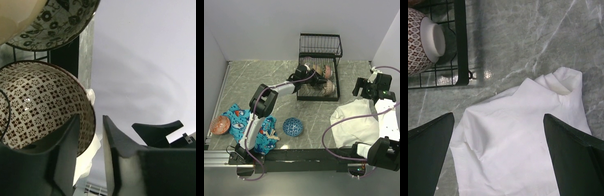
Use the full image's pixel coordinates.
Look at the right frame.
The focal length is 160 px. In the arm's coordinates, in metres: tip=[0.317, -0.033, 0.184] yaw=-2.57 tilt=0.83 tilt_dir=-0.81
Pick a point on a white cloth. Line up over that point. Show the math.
White cloth: at (524, 134)
Where the gripper would land: (515, 103)
Error right in the picture ≈ 0.013 m
Error up in the picture ≈ -0.062 m
Picture right, in the arm's axes = (cos(yaw), sin(yaw)) = (cos(-2.57), sin(-2.57)) = (-0.841, -0.541)
Picture up, in the arm's axes = (-sin(yaw), cos(yaw)) = (0.541, -0.841)
Move = error right * picture right + error up * picture up = 0.013 * (-0.841, -0.541) + (-0.062) * (0.541, -0.841) = (-0.044, 0.045) m
New position = tip + move = (0.317, -0.033) + (-0.044, 0.045) = (0.273, 0.012) m
Length of the move = sqrt((-0.044)^2 + 0.045^2) = 0.063 m
Lined up already (within 0.02 m)? 0.063 >= 0.02, so no
